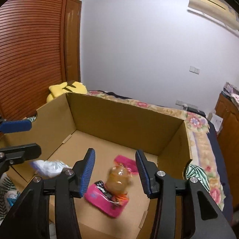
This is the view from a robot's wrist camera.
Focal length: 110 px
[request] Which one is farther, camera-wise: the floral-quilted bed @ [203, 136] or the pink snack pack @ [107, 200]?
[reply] The floral-quilted bed
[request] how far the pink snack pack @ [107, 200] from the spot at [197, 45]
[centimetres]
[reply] Around 192.7 centimetres
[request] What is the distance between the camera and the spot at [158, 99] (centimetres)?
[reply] Around 180.2 centimetres
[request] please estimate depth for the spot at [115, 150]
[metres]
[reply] Around 0.286 metres
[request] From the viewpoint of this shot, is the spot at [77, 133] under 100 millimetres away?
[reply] No
